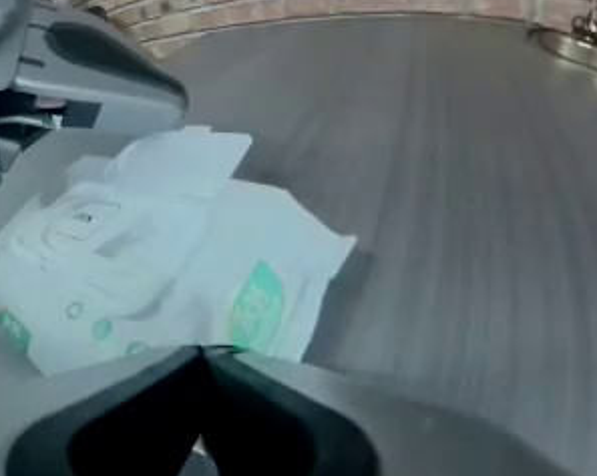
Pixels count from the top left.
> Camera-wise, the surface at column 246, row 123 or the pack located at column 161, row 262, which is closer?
pack located at column 161, row 262
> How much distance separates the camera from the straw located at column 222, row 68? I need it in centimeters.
straw not found
